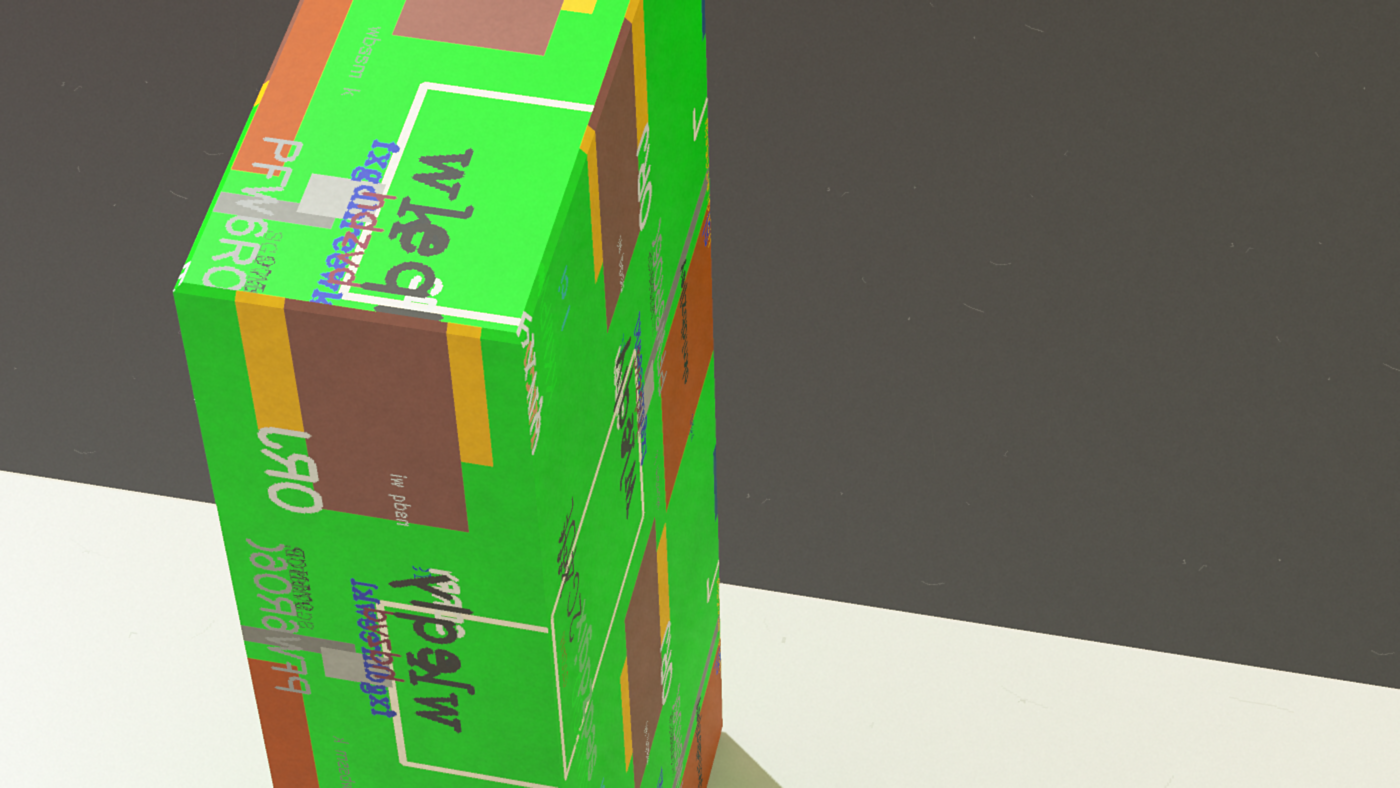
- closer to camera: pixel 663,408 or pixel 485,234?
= pixel 485,234
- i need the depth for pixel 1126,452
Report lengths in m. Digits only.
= 1.46
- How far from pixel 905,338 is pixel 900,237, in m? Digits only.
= 0.06
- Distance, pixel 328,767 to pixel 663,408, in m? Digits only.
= 0.06
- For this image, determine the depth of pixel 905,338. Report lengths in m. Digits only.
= 1.50
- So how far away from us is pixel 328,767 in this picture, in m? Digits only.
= 0.40
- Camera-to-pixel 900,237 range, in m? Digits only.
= 1.54
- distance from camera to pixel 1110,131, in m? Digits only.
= 1.59
